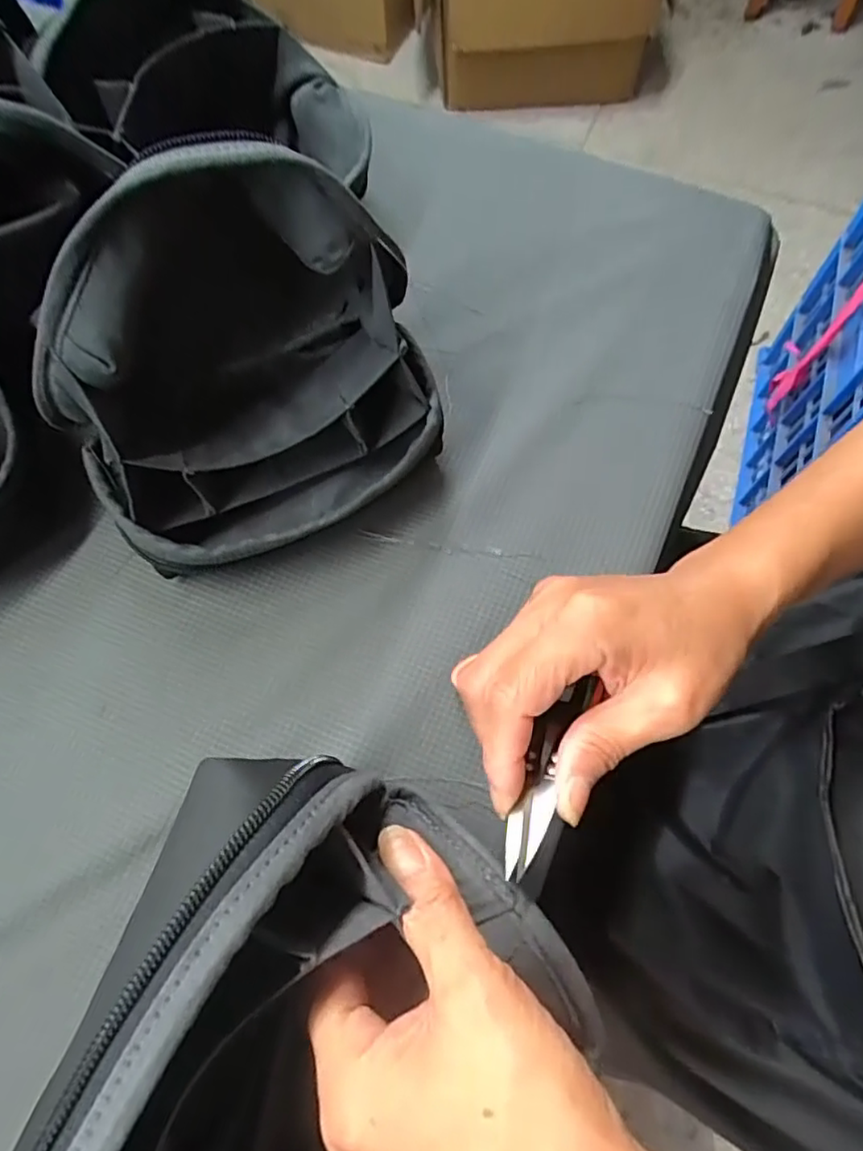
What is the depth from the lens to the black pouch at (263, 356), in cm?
25.7
